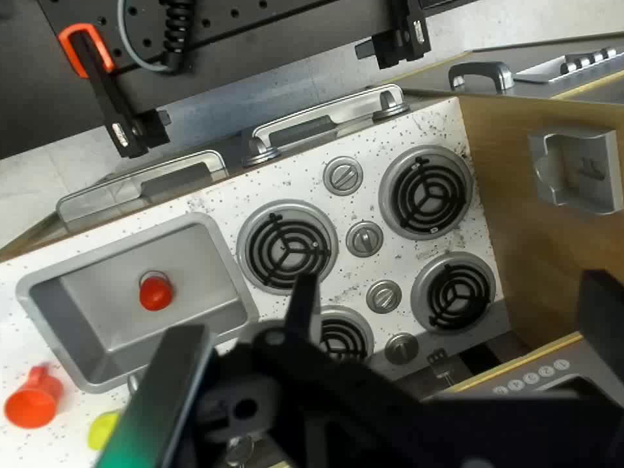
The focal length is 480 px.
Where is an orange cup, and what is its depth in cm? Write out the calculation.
Location: (31, 402)
Opposite edges: (19, 387), (54, 415)
Span in pixels = √((54 - 19)² + (415 - 387)²) = 45 px
Real span ≈ 5.1 cm
Depth = focal length · real span / span in pixels = 480 · 5.1 / 45 = 54.4 cm
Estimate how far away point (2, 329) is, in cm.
58.3
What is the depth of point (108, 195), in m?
0.681
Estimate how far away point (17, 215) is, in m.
1.057
